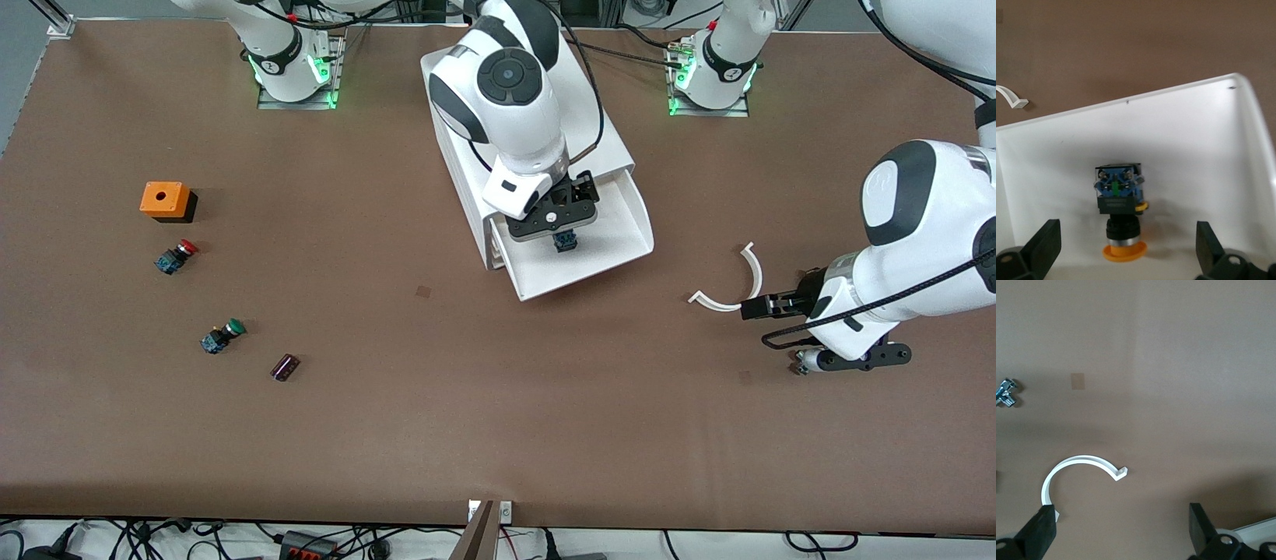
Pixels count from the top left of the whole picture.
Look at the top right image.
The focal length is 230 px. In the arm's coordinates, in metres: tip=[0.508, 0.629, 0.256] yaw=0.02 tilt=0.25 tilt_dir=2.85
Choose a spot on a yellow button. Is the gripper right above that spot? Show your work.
Yellow button: at (1120, 206)
Going straight down, the gripper lands at: (1141, 210)
Gap right in the picture ≈ -0.017 m
Gap up in the picture ≈ 0.004 m
Picture right, in the arm's axes = (cos(yaw), sin(yaw)) = (cos(0.02), sin(0.02)) = (1.000, 0.020)
Picture up, in the arm's axes = (-sin(yaw), cos(yaw)) = (-0.020, 1.000)
Move = gap right × picture right + gap up × picture up = -0.017 × (1.000, 0.020) + 0.004 × (-0.020, 1.000) = (-0.017, 0.004) m
Target = tip + move = (0.508, 0.629) + (-0.017, 0.004) = (0.491, 0.633) m
Length of the move = √((-0.017)² + 0.004²) = 0.017 m
Lined up (within 0.02 m)? 0.017 < 0.02, so yes
